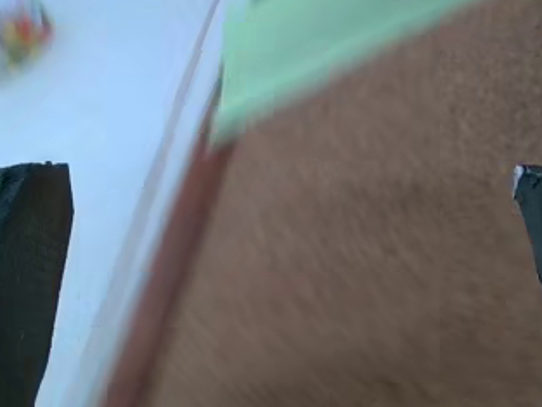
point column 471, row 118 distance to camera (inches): 9.0
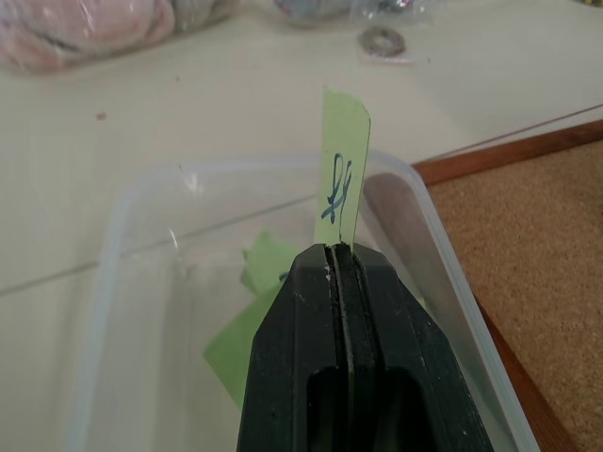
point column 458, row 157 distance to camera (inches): 10.4
